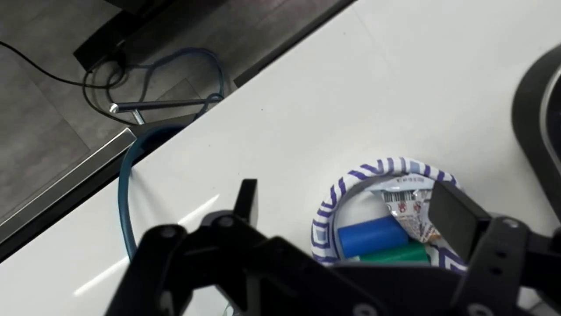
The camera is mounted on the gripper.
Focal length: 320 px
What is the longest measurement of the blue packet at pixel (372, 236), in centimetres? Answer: 6.0 centimetres
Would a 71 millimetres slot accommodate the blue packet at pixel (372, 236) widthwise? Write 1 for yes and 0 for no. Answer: 1
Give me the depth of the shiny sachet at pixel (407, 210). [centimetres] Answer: 28.5 centimetres
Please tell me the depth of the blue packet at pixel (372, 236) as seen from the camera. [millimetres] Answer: 303 millimetres
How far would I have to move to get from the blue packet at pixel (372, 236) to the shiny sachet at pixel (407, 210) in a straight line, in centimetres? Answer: 4.2 centimetres
